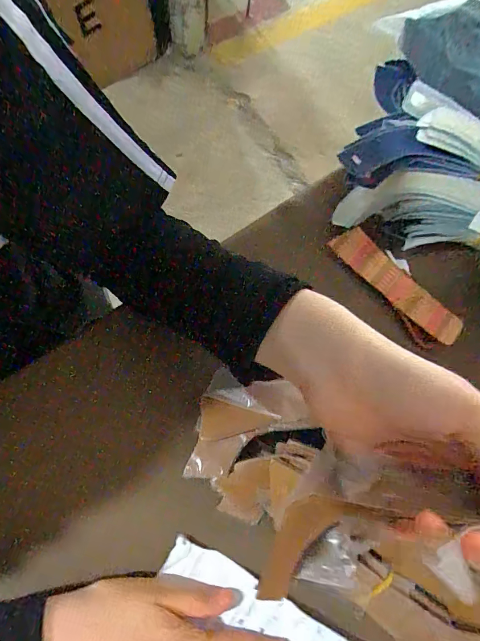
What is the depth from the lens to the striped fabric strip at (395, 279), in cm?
33.6
